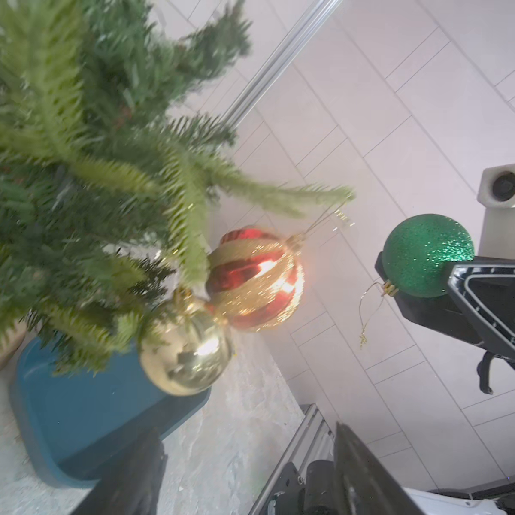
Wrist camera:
Input: Sweeping your eyes across the image from right to left, which do you reach first, the green ornament at pixel column 428, row 240 or the gold ball at pixel column 185, row 351?
Output: the green ornament
Input: Approaching the green ornament at pixel column 428, row 240 to sweep it over to the gold ball at pixel column 185, row 351: come at it from the left or right, in camera terms?
Output: right
Input: A scan reads the image's pixels row by row starting from the bottom. Which does it reach first, the gold ball at pixel column 185, row 351 or the green ornament at pixel column 428, row 240?
Output: the gold ball
